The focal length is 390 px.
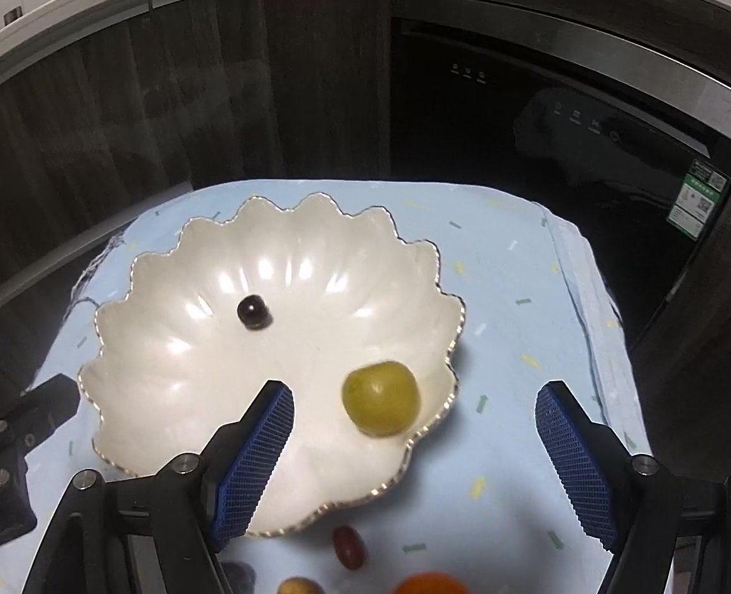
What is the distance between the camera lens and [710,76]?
20.2 centimetres

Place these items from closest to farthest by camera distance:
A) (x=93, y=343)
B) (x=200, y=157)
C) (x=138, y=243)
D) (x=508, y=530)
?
(x=508, y=530) < (x=93, y=343) < (x=138, y=243) < (x=200, y=157)

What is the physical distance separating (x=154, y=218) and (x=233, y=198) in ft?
0.376

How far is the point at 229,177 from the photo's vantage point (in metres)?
0.652

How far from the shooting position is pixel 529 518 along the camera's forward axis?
202 mm

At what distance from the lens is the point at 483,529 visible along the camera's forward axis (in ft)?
0.668

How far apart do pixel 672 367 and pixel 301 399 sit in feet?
1.495

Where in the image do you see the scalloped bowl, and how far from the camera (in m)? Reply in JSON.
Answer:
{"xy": [157, 378], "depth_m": 0.281}

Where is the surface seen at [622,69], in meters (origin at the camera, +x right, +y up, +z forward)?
(0.257, 0.235, 0.281)

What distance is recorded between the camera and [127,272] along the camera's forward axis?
1.264ft

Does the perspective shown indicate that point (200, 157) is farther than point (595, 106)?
Yes

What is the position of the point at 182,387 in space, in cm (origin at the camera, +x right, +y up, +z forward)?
(-15.0, -7.4, 28.5)

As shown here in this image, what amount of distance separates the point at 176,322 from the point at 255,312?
79 millimetres

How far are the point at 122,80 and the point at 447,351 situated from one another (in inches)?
22.98

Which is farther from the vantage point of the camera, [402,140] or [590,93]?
[402,140]

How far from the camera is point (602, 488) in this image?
64mm

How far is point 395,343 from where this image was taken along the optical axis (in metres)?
0.292

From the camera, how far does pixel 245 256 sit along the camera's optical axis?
34.7 centimetres
